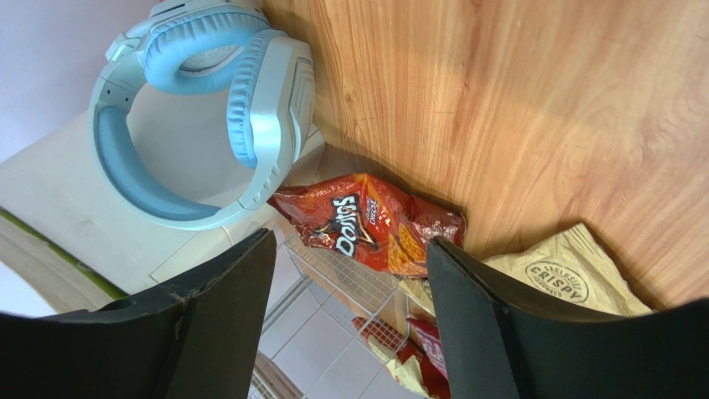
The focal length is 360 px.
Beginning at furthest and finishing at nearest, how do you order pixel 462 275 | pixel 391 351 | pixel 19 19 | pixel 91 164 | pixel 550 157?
pixel 391 351
pixel 19 19
pixel 91 164
pixel 550 157
pixel 462 275

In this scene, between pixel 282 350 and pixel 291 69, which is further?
pixel 282 350

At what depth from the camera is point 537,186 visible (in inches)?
9.88

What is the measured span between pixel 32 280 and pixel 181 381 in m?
0.34

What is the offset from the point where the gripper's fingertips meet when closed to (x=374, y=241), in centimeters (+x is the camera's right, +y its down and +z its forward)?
(3.0, 3.4, 27.3)

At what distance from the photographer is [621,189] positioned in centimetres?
20.8

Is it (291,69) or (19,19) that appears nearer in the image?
(291,69)

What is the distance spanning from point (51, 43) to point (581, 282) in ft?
1.95

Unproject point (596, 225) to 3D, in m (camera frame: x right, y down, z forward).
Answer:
(0.167, 0.019, 0.239)

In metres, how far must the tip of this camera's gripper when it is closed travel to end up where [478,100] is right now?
0.15

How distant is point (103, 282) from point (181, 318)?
1.040 feet

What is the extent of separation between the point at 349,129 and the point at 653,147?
24.9 centimetres

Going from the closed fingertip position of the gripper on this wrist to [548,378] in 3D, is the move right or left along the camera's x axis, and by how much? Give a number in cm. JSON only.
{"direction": "right", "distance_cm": 3.4}

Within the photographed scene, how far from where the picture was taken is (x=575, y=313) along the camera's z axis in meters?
0.07

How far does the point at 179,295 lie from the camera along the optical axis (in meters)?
0.08

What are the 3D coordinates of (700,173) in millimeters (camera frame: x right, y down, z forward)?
(173, -12, 175)

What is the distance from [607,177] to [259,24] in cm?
28.2

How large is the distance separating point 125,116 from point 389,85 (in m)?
0.25

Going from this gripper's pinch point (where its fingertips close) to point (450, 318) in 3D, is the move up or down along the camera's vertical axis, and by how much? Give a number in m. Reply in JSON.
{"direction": "down", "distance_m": 0.021}

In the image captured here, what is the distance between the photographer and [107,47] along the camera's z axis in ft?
1.52

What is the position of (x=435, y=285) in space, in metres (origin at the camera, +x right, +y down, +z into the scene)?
(0.031, 0.032, 0.132)

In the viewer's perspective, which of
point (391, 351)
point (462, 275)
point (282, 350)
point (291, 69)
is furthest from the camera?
point (282, 350)

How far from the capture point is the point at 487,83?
0.730 ft

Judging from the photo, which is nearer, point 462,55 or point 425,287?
point 462,55

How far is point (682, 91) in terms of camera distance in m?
0.16

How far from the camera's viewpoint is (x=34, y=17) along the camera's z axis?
1.294ft

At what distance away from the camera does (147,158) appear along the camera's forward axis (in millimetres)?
350
